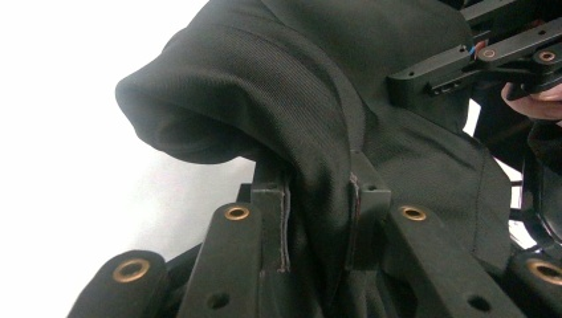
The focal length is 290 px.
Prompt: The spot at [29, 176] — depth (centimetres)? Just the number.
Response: 18.0

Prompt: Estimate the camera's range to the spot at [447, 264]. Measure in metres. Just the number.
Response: 0.055

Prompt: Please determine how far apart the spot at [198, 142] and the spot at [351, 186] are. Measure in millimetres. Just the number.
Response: 53

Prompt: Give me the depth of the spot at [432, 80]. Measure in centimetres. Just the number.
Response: 15.5

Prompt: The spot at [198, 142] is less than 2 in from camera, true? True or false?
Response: false

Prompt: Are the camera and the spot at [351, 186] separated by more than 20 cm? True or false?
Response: false

